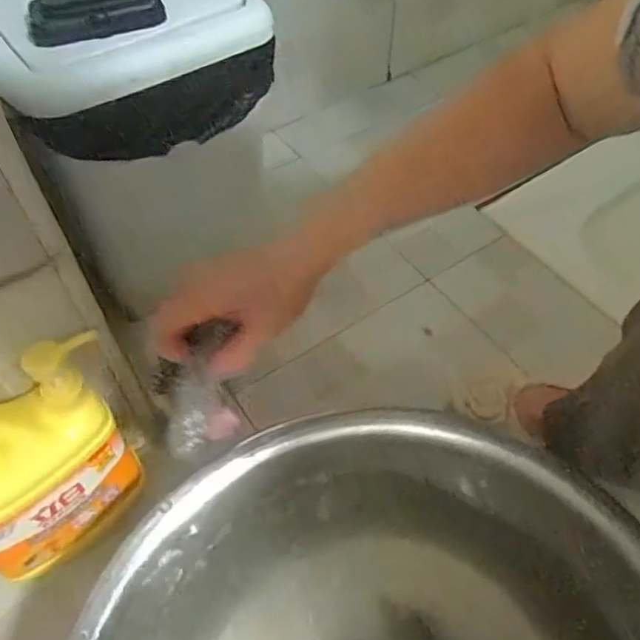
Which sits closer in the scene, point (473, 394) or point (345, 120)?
point (473, 394)

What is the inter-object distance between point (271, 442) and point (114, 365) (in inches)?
7.08

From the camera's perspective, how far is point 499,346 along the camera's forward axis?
757 millimetres

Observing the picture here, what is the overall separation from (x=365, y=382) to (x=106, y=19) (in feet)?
1.606

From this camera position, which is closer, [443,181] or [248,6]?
[248,6]

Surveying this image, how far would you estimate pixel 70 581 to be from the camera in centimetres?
57.7

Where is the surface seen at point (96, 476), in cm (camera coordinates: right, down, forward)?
(-18.8, 13.1, 50.5)

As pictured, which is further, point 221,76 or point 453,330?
point 453,330

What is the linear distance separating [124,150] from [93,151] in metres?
0.028

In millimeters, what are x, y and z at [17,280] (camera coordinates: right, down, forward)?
(-211, -28, 410)

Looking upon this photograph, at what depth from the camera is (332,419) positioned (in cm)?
52.0

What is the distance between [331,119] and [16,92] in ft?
2.010

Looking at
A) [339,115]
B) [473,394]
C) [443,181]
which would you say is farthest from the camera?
[339,115]

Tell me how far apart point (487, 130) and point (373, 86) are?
0.827 ft

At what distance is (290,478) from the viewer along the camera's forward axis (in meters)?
0.522

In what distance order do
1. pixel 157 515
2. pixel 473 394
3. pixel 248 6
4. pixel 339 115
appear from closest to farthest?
pixel 157 515 < pixel 248 6 < pixel 473 394 < pixel 339 115

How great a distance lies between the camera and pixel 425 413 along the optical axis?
1.680 feet

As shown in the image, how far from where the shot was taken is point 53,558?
1.759 feet

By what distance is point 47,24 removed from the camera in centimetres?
47.6

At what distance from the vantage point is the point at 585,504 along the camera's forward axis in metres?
0.482

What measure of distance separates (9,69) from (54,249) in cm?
17.9

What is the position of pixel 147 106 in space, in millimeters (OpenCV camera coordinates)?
(-152, -188, 512)

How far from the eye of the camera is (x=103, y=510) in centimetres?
55.2
